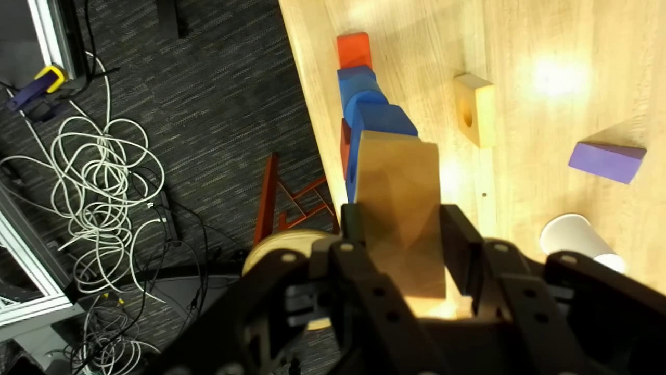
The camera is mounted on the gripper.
**Tell me how wide the purple block near (609,160) is. Tell me briefly.**
Best guess: 45 mm.

**So how far away from us is the purple block near (609,160) in this picture? Tell me briefly.**
518 mm from the camera.

